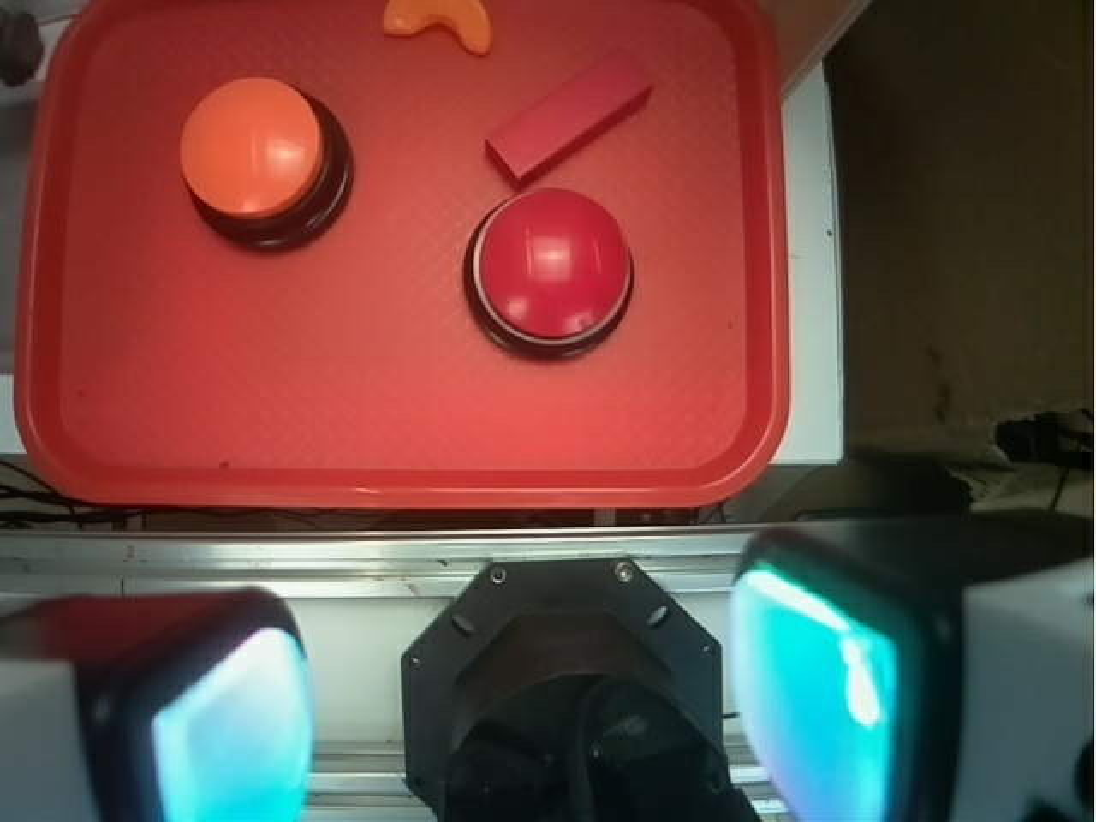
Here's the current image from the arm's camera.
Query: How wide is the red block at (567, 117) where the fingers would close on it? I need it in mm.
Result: 32 millimetres
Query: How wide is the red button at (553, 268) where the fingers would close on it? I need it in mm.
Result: 79 millimetres
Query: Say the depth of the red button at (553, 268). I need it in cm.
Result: 26.8 centimetres
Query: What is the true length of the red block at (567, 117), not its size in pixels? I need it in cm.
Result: 9.3 centimetres
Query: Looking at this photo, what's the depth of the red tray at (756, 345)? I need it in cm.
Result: 29.8 centimetres
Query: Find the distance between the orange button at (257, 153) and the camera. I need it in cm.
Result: 26.2 centimetres
